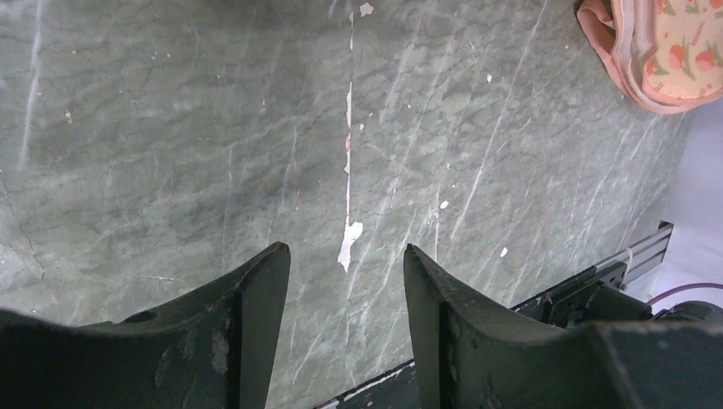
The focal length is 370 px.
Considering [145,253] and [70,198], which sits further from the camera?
[145,253]

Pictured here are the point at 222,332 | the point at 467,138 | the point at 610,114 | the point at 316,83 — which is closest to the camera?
the point at 222,332

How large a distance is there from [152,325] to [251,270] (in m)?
0.040

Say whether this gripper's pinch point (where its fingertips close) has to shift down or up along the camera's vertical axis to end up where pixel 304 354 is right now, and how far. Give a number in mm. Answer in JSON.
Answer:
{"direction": "down", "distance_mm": 79}

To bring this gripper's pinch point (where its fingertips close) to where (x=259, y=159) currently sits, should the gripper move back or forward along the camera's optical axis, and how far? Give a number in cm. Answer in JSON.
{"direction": "forward", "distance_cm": 3.3}

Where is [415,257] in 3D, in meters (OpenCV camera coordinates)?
(0.018, 0.017, 0.123)

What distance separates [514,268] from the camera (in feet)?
1.183

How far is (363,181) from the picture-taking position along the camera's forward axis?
0.223 meters

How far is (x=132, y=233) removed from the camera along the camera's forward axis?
160 millimetres

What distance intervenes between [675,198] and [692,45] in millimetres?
364

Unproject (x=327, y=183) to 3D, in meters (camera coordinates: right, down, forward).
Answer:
(-0.019, -0.013, 0.210)

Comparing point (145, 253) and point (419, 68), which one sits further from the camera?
point (419, 68)

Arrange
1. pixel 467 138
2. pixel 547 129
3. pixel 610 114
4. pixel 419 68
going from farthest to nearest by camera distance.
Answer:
1. pixel 610 114
2. pixel 547 129
3. pixel 467 138
4. pixel 419 68

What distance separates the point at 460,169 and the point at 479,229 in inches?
2.55

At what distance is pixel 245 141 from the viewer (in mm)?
176

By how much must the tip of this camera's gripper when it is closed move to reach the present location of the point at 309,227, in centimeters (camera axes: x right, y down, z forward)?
(-2.3, -0.5, 6.2)

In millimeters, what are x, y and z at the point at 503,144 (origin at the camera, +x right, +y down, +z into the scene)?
(113, -50, 291)

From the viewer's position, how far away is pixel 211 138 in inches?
6.58

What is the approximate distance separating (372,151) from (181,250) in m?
0.116

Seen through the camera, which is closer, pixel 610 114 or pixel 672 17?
pixel 672 17

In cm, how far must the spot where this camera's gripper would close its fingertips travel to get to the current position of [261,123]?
7.7

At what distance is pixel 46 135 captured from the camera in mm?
134

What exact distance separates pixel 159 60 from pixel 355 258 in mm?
152

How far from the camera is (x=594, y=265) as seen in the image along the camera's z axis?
479mm

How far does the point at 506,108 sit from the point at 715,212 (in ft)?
1.787

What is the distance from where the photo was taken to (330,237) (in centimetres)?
22.2

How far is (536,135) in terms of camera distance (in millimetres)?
314
